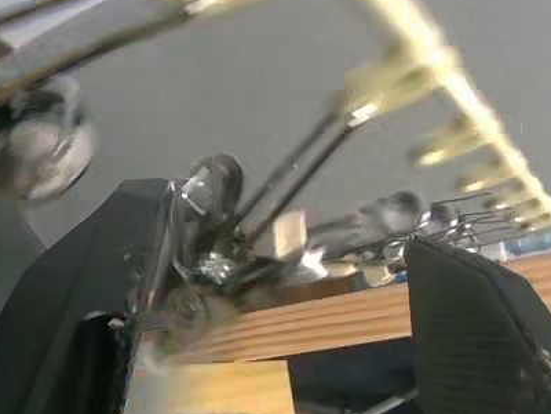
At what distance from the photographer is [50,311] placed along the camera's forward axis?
0.206 ft

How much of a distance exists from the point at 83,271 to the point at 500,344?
2.24 inches

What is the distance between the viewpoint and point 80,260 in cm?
7.0

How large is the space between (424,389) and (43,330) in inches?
2.63

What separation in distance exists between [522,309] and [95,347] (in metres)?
0.057

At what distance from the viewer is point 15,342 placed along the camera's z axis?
6.0cm

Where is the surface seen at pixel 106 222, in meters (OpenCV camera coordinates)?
(-0.025, 0.002, 0.078)

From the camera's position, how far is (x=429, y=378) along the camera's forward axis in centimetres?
9.5

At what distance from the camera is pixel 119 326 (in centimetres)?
6.4

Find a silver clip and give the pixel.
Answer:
(216, 200)

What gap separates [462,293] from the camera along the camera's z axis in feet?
0.285

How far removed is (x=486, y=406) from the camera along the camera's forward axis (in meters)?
0.077

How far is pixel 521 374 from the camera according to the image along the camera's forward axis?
0.233 feet

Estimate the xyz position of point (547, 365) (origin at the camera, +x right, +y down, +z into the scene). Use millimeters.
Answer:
(34, 20, 69)
